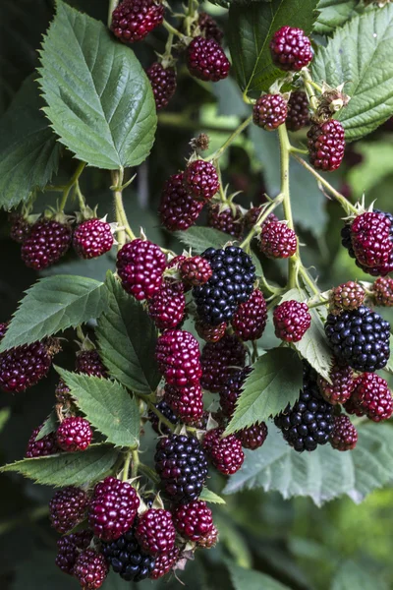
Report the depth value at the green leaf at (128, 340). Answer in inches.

That's 13.3 inches.

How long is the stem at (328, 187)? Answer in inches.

Maybe 1.1 inches.

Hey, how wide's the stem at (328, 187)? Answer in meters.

I'd estimate 0.002 meters.

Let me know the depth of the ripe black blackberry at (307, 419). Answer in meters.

0.332 meters, roughly.

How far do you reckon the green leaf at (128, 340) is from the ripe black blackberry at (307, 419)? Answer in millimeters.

About 63 millimeters.

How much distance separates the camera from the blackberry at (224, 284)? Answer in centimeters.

Maybe 32.0 centimeters.

